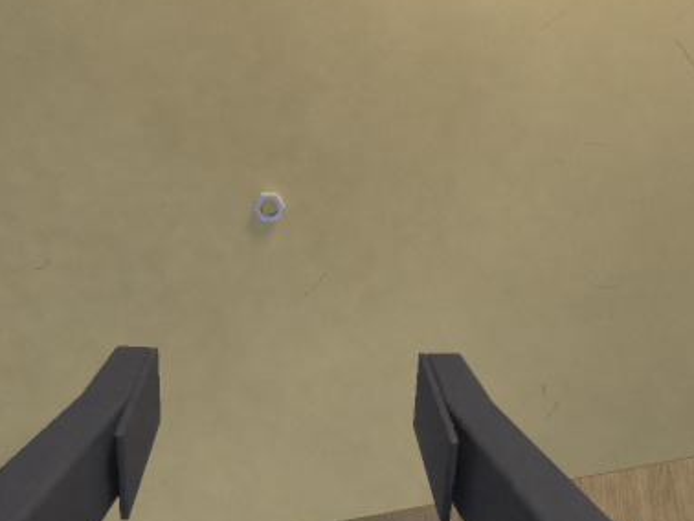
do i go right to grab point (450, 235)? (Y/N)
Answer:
Y
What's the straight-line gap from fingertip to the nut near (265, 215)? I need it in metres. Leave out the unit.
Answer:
0.122
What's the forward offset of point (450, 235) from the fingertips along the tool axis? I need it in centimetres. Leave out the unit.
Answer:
12.3
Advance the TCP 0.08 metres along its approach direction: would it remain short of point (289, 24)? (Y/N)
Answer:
Y
